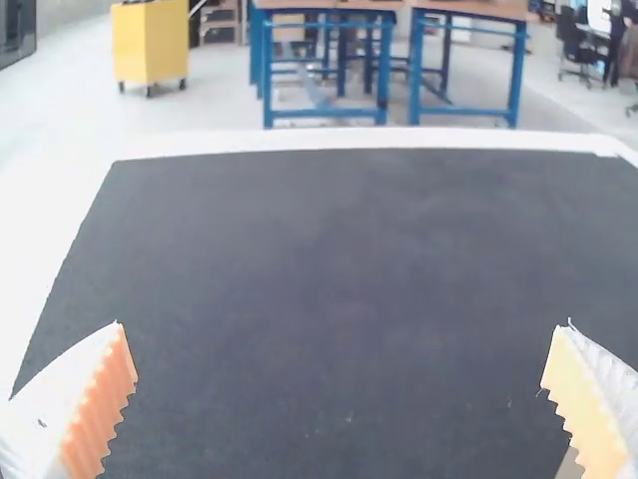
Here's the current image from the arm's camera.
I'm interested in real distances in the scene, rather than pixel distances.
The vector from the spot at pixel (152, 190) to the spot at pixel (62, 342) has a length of 37 cm.
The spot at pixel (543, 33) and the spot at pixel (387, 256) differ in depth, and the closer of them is the spot at pixel (387, 256).
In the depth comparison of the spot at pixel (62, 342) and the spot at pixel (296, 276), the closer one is the spot at pixel (62, 342).
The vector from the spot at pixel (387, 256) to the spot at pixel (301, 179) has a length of 26 cm.
